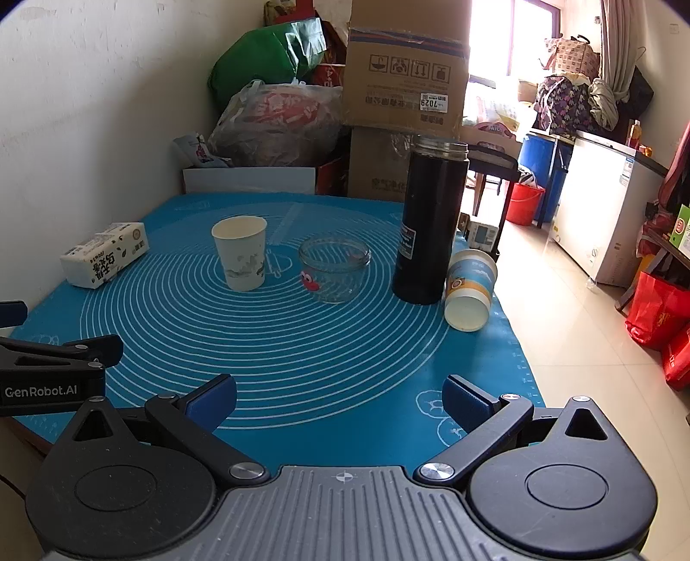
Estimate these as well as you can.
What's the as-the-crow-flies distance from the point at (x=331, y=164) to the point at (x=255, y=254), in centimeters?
Roughly 47.2 cm in a straight line.
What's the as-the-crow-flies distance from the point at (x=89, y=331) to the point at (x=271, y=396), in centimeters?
Roughly 24.9 cm in a straight line.
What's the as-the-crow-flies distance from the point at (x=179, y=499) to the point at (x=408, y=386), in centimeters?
Roughly 25.0 cm in a straight line.
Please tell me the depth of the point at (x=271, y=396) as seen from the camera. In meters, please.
The point at (x=271, y=396) sits about 0.257 m away.
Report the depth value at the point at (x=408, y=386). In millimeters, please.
276 mm, roughly.
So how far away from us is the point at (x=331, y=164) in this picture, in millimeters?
The camera is 732 mm from the point at (x=331, y=164).
